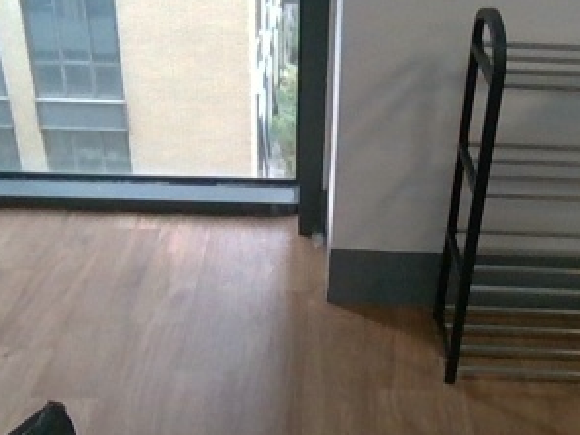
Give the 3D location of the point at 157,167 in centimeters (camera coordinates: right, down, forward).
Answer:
(-28.6, -10.7, 172.1)

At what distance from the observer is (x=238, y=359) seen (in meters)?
1.243

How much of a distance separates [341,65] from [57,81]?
755 millimetres

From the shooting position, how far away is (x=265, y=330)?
4.303ft

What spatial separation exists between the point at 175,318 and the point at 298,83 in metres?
0.477

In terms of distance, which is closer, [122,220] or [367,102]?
[367,102]

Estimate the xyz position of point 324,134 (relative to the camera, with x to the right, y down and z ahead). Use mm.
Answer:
(66, -155, 1480)

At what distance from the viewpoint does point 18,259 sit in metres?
1.537

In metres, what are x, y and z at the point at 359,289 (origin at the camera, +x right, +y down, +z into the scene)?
(0.118, 0.122, 1.314)

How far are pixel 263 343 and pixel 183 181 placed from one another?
556mm

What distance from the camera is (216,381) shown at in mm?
1195

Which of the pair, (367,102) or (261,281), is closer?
(367,102)

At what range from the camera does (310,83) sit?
4.695 ft

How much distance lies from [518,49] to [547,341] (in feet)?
1.563

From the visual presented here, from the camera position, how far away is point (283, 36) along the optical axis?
1547mm

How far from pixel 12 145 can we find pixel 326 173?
704 millimetres

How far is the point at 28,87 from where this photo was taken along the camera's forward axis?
1644 millimetres

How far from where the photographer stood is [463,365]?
1207mm

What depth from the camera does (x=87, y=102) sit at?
165.3 cm

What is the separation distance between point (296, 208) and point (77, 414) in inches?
27.01
